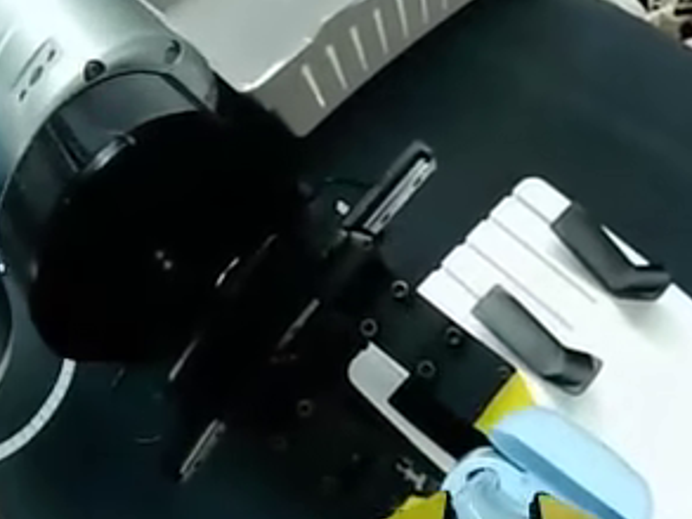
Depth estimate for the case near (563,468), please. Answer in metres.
It's about 0.098 metres away.

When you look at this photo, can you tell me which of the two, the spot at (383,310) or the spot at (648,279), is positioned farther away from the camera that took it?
I think the spot at (648,279).

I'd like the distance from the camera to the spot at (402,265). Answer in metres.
The depth is 0.293 metres.

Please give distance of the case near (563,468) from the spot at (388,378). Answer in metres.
Looks like 0.171 metres.

